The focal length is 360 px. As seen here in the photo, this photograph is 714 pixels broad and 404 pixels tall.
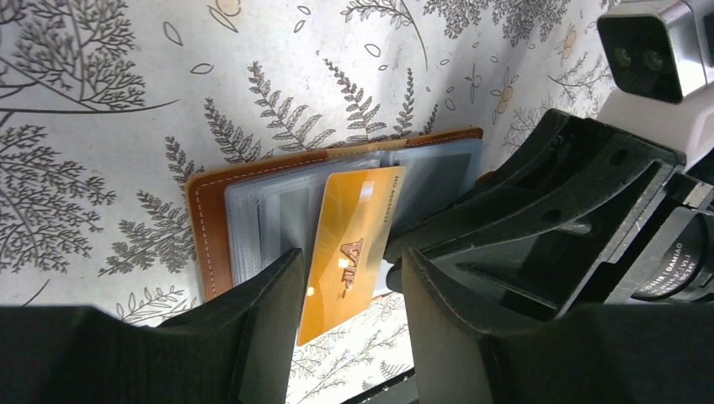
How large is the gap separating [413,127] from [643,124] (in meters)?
0.106

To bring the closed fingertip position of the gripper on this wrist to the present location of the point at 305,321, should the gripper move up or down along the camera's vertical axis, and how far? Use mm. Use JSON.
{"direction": "down", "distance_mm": 37}

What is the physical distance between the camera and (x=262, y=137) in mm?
137

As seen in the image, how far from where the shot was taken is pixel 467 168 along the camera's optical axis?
0.667 ft

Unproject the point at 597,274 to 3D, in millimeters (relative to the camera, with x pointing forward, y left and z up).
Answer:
(165, -110, -32)

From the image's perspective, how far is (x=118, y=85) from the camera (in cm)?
10.3

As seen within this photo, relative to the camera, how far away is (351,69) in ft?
0.477

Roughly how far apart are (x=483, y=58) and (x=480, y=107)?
0.027 meters

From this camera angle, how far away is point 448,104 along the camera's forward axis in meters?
0.187

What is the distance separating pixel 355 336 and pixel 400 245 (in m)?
0.082

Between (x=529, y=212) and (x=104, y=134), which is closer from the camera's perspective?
(x=104, y=134)

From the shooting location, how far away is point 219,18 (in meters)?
0.111

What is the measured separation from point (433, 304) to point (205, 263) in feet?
0.323

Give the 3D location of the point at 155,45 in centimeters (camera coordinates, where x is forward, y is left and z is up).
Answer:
(10.4, 5.9, 4.7)

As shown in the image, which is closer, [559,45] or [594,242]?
[594,242]

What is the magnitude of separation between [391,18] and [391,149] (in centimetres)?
5.6

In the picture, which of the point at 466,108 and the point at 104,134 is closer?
the point at 104,134

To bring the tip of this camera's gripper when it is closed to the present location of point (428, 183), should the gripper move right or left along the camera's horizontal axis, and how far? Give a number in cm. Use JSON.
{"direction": "right", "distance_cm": 3.9}

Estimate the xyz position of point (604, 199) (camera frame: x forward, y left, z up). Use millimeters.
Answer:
(140, -96, 2)

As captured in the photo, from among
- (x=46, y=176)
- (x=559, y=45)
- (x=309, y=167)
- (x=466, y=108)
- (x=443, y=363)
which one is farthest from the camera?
(x=559, y=45)

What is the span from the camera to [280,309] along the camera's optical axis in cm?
10.0

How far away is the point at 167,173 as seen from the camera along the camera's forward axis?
0.122 meters

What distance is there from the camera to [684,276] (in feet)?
0.547

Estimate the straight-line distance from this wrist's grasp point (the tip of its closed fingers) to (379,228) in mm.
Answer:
34

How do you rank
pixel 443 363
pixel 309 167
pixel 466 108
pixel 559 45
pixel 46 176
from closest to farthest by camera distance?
pixel 443 363
pixel 46 176
pixel 309 167
pixel 466 108
pixel 559 45

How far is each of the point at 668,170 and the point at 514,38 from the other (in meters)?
0.102

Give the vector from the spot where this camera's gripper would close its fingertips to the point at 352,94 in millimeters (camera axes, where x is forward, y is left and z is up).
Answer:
(1, 1, 65)
